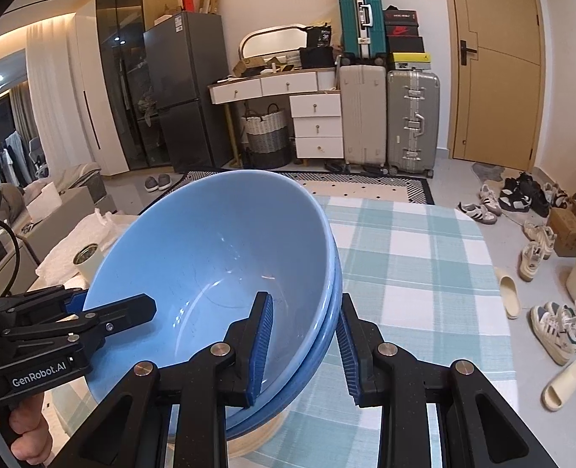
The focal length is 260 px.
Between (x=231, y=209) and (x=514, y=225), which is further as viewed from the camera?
(x=514, y=225)

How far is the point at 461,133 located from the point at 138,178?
3.622 m

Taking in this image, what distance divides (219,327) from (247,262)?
5.0 centimetres

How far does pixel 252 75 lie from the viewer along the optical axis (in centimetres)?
186.5

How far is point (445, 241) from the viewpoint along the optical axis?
504 millimetres

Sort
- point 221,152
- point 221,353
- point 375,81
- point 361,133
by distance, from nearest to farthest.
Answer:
point 221,353 < point 375,81 < point 361,133 < point 221,152

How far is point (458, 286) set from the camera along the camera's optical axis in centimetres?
40.2

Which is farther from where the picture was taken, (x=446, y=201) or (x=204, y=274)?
(x=446, y=201)

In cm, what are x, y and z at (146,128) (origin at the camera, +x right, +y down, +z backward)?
(-165.6, -122.4, -251.3)

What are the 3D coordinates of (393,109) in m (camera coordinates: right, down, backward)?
(0.753, -0.905, -1.617)

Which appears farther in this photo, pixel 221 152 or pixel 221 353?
pixel 221 152

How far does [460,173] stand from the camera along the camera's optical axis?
185.1cm

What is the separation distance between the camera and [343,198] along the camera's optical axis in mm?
694

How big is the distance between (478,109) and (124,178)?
4174 mm

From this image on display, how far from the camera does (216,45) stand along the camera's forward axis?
6.512 ft

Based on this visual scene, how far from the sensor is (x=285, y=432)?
263 millimetres

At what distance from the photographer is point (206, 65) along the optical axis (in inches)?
76.91

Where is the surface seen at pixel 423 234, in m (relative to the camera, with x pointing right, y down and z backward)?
(0.305, 0.001, -0.532)

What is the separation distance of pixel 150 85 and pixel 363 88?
2.146 meters

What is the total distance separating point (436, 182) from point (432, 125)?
0.450 meters

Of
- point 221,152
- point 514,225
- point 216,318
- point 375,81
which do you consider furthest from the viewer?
point 221,152

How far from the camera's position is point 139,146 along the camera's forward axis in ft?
8.894

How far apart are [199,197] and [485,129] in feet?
8.975
